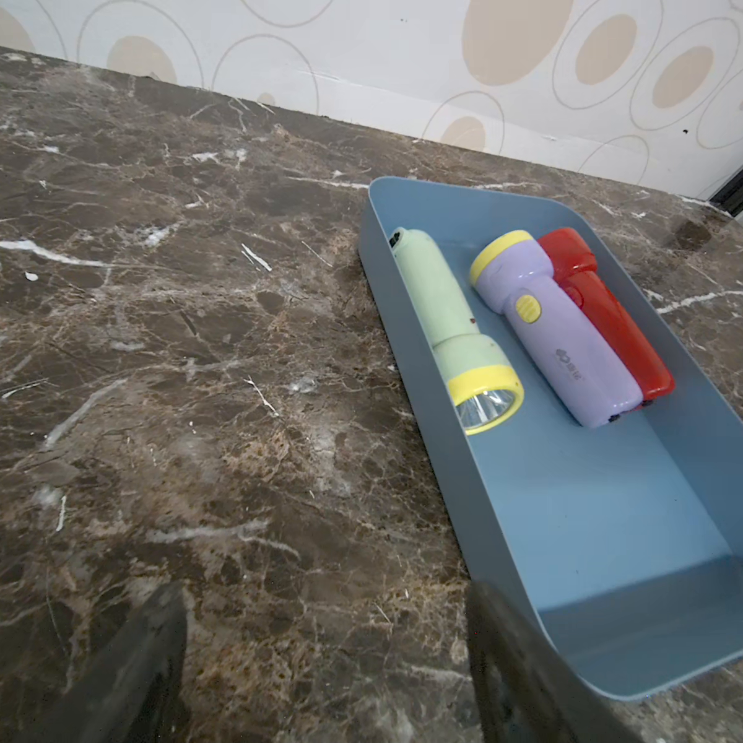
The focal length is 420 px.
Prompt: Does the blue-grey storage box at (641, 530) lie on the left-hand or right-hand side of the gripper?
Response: Right.

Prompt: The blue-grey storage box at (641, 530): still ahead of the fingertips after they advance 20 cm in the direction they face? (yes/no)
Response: No.

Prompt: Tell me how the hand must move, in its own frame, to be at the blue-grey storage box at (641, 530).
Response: Right 17.1 cm, down 8.5 cm, forward 10.1 cm.

